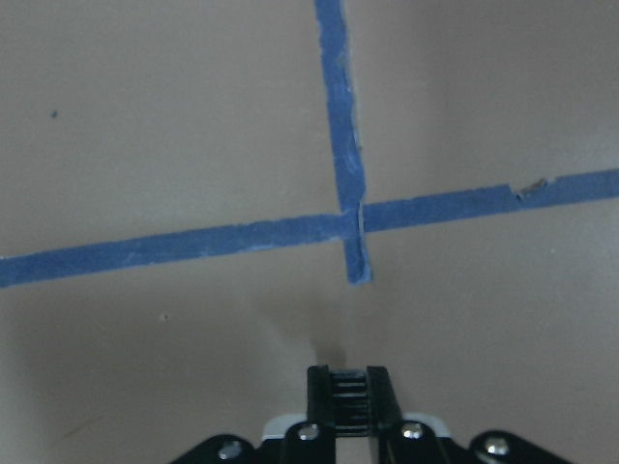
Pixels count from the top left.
Operator: how far away is pixel [282, 139] from the camera in this shot
In cm, please. A rough figure will do. Reply in plain English.
Robot: The scene depth at pixel [282, 139] is 15 centimetres.
Operator: how far away is pixel [93, 365] from the camera in this shot
In cm, please. A rough figure will do. Reply in plain English.
Robot: The scene depth at pixel [93, 365] is 16 centimetres.
Operator: how far away is pixel [242, 191] from the camera in this shot
In cm, please. A rough figure will do. Reply in plain English.
Robot: The scene depth at pixel [242, 191] is 15 centimetres.
